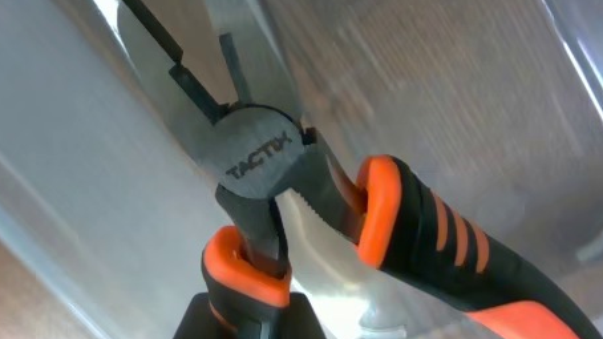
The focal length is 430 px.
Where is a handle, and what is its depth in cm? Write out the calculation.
Position in the image: (250, 297)
Edge pixels: (213, 312), (282, 312)
Span in the image = 282 - 213 = 69 px
Actual span ≈ 1.2 cm
Depth = focal length * actual span / span in the image = 430 * 1.2 / 69 = 7.5 cm
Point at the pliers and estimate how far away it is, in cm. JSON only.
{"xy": [264, 154], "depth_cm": 7.5}
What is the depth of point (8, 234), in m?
0.256
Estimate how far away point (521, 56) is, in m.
0.176
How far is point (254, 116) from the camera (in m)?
0.072
